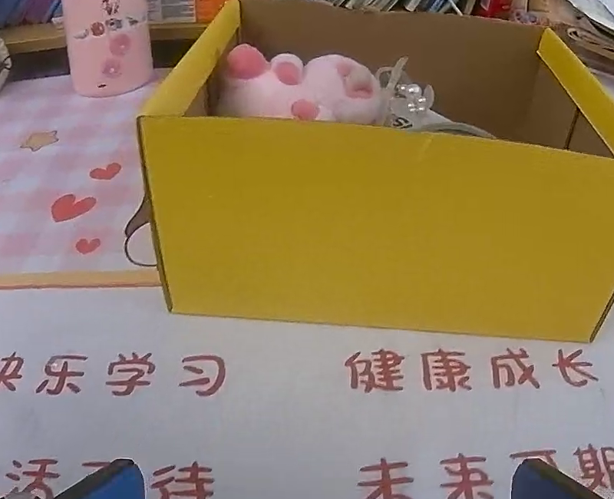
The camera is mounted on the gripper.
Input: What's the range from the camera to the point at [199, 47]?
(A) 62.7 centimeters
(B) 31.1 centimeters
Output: B
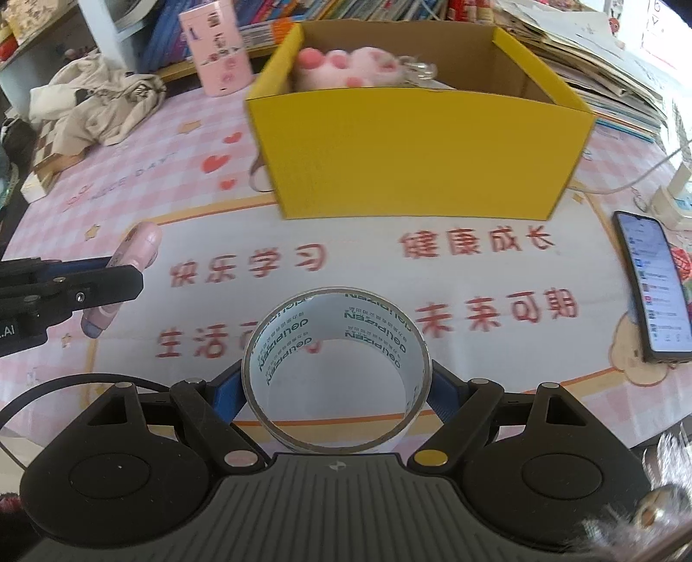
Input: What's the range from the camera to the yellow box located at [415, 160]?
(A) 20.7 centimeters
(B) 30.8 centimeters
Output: A
